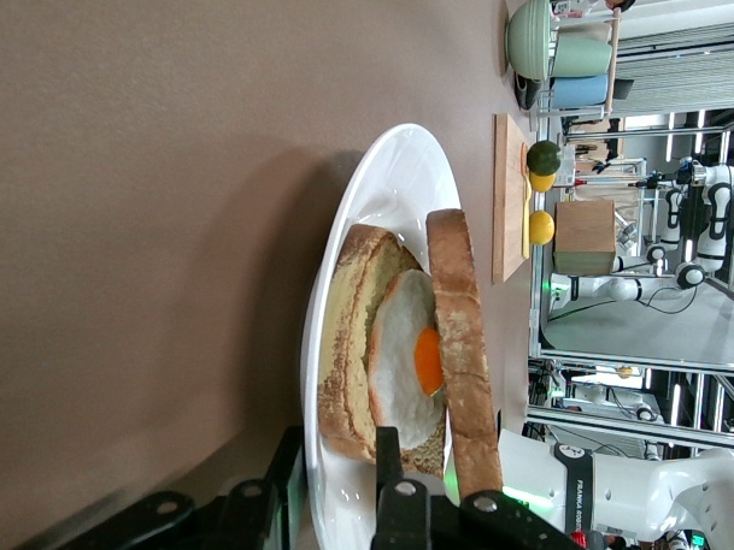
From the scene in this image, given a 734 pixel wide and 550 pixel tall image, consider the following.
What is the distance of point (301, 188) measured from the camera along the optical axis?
0.187 metres

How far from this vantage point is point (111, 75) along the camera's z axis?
10.8 centimetres

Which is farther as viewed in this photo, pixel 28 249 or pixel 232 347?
pixel 232 347

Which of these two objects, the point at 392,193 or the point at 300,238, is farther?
the point at 392,193

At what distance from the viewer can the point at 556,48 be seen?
3.149 ft

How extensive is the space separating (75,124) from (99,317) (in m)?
0.043

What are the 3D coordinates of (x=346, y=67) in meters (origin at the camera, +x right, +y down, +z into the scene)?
(-0.010, -0.097, 0.218)

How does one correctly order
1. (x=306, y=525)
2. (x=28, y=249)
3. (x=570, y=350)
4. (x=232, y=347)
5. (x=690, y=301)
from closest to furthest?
(x=28, y=249)
(x=232, y=347)
(x=306, y=525)
(x=570, y=350)
(x=690, y=301)

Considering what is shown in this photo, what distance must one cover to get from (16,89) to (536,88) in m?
0.868

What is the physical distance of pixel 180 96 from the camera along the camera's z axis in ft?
0.418

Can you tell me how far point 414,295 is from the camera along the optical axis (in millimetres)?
215

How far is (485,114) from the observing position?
0.563m

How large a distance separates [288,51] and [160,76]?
0.067m

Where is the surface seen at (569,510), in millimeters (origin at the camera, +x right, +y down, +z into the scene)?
(296, 346, 671)

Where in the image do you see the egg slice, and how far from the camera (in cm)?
(406,347), 20.6 cm

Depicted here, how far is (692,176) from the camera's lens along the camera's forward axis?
7.218 ft

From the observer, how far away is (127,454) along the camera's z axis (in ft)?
0.380

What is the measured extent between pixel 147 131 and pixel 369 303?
0.336 ft
